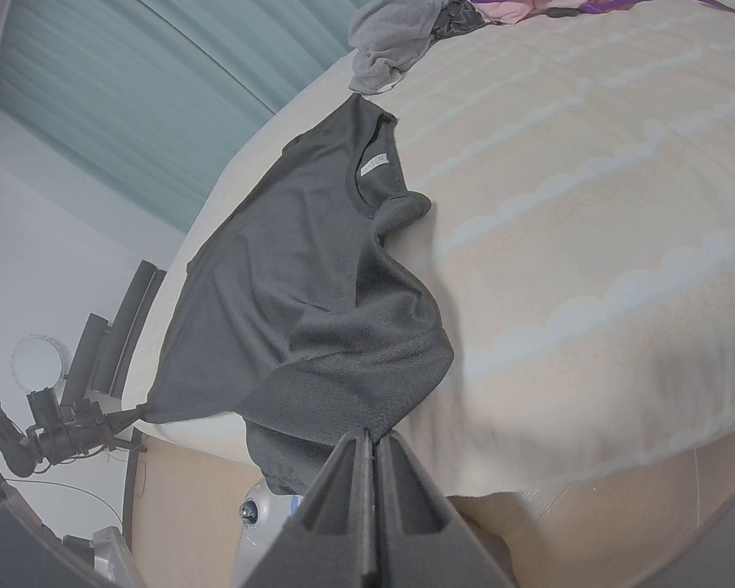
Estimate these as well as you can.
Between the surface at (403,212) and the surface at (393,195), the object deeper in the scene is the surface at (393,195).
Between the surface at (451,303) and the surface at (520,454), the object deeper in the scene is the surface at (451,303).
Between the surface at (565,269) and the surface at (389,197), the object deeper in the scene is the surface at (389,197).
